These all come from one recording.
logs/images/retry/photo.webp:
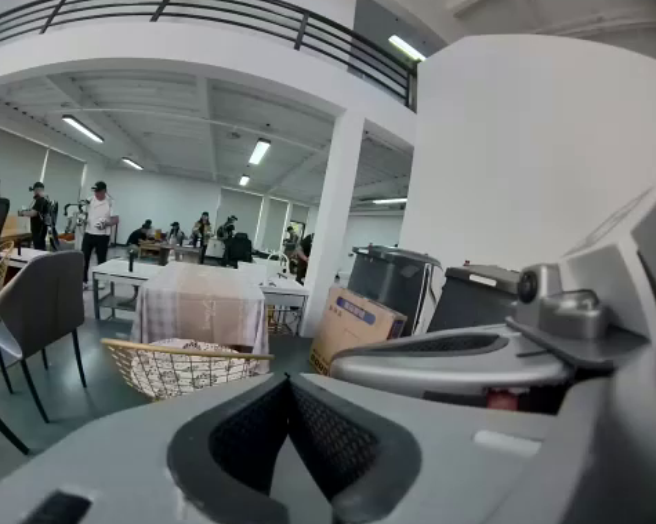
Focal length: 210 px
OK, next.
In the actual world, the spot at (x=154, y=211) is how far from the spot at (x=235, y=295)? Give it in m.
5.19
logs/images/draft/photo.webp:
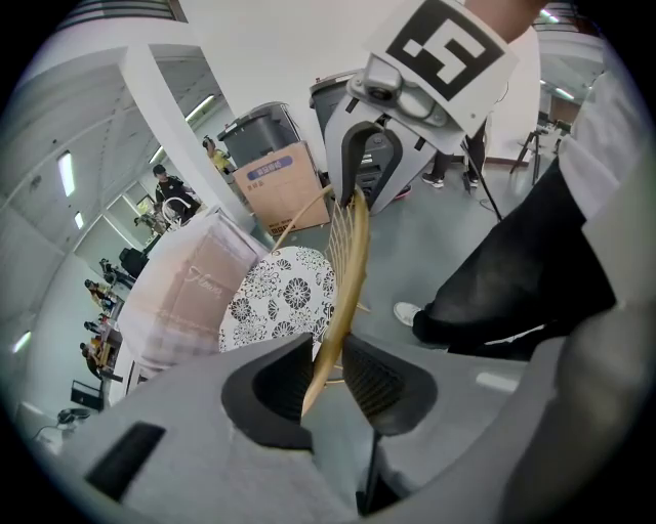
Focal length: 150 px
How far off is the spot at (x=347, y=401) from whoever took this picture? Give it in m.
0.54
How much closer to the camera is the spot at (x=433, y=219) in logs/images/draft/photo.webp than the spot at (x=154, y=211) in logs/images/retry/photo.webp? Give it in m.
3.05
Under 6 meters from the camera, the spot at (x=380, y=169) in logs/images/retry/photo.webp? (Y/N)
Y.
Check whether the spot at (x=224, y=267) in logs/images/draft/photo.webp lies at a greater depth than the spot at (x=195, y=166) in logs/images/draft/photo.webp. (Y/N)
N.
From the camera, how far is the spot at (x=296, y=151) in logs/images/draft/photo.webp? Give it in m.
0.92
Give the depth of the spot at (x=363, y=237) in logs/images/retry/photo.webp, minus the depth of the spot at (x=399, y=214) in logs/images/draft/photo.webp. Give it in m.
4.29
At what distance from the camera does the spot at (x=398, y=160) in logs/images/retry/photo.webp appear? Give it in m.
3.44
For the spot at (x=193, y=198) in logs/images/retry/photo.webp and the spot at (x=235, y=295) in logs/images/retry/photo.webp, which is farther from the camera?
spot at (x=193, y=198) in logs/images/retry/photo.webp
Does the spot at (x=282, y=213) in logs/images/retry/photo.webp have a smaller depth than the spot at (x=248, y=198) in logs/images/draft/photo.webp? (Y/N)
N.
